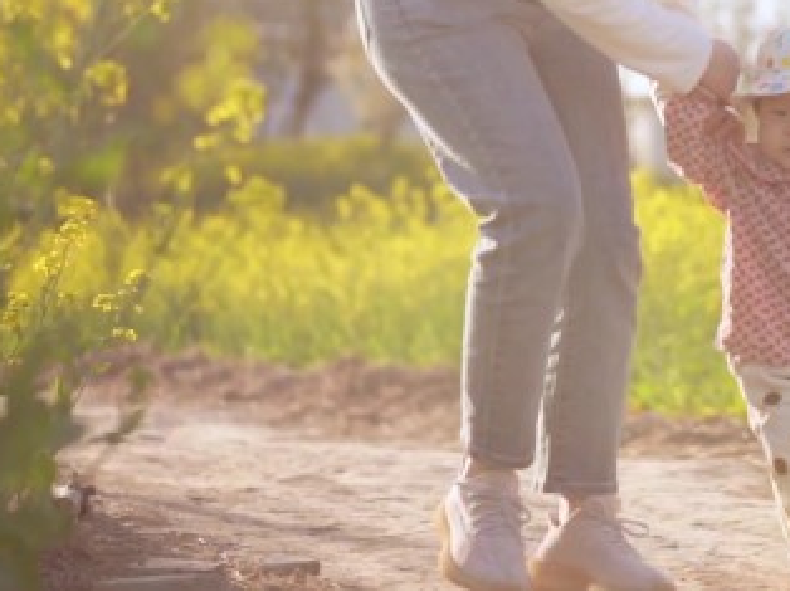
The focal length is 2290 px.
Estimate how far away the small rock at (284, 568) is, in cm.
446.5
